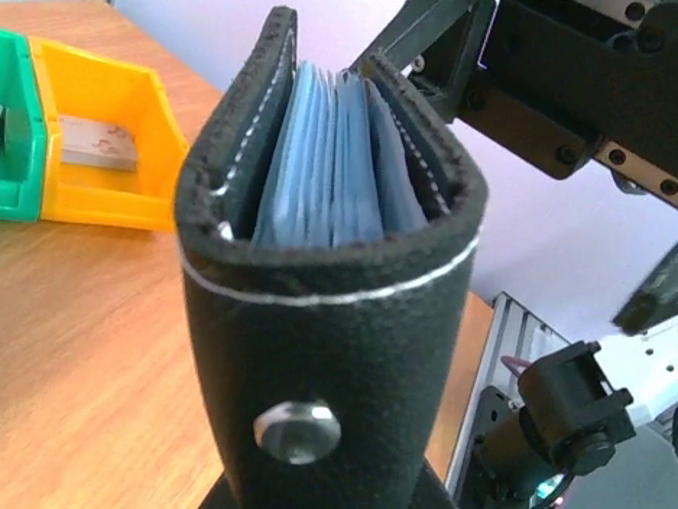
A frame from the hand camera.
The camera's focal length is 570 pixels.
How far from the camera would you say point (642, 26) is?
167 millimetres.
How much distance separates the camera from point (467, 103)?
219 millimetres.
How far apart, point to point, are point (344, 41) and point (49, 94)?
389 millimetres.
Is point (315, 158) at a shallower depth than point (583, 347)? (Y/N)
Y.
Nearer to camera: point (344, 41), or point (49, 94)?
Point (49, 94).
